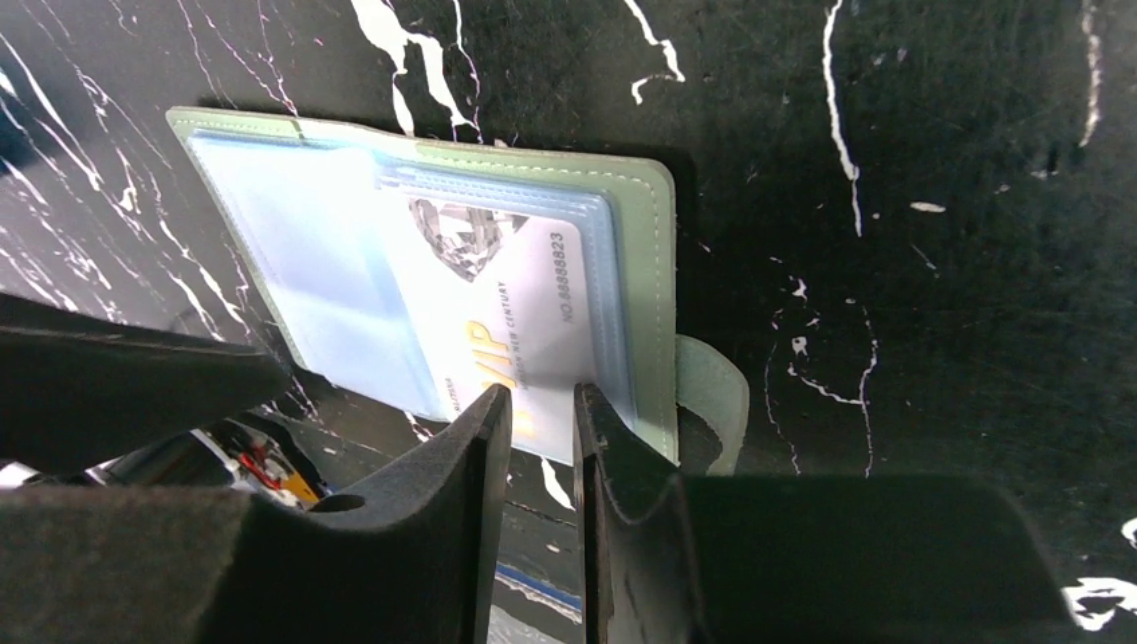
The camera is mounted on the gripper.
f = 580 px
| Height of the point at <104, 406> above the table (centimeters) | 7 |
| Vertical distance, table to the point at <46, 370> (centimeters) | 7 |
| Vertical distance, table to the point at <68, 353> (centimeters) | 7 |
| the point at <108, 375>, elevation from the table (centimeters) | 7 |
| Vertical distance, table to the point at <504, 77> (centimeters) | 0 |
